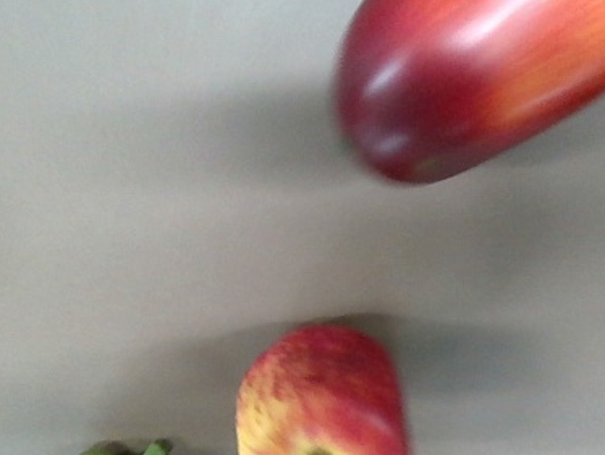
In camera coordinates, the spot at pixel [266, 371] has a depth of 0.231 m.
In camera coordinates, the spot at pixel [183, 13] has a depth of 0.229 m.
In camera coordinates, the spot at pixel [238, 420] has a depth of 0.226 m.
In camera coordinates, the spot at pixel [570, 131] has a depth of 0.228 m.
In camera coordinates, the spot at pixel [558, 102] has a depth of 0.174 m.
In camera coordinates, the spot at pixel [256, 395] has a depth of 0.224 m.
